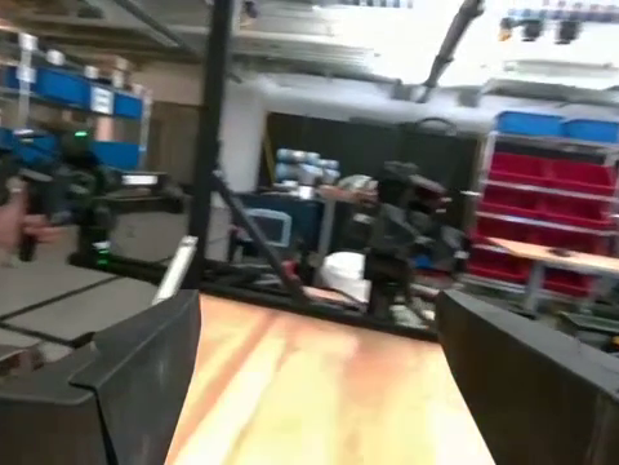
Q: In three-dimensional space, how far apart are point (405,83) and point (395,120)?
A: ~0.49 m
Q: Checking: how far is point (486,85) from my camera right now?
A: ~4.96 m
Q: depth from camera for point (437,134)
A: ~4.81 m
Q: which one is more distant point (293,226) or point (419,105)
A: point (419,105)
Q: How much farther away does point (405,83) sit than point (133,184)?
A: ~4.31 m
Q: From where this photo was taken, how far away is point (395,120)?
A: ~5.14 m
